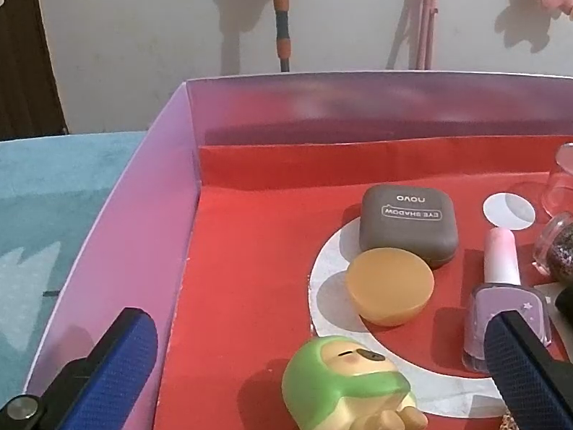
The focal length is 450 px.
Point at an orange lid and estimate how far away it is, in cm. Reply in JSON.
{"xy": [389, 284], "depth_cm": 18.3}
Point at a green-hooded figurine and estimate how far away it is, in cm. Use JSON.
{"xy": [350, 397], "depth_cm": 11.8}
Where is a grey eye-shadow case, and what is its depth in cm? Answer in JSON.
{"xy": [409, 223], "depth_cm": 21.0}
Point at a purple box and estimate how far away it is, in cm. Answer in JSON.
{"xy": [119, 237], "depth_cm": 14.7}
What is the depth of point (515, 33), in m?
1.14
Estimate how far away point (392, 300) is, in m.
0.18
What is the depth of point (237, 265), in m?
0.21
